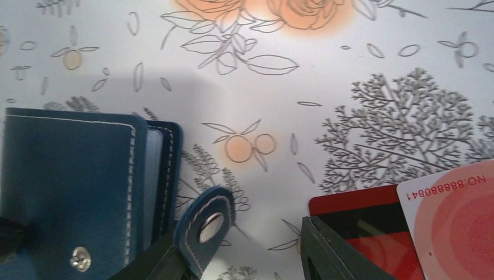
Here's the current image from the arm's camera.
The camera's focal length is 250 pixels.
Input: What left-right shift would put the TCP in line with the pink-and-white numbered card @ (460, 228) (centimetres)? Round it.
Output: 7 right
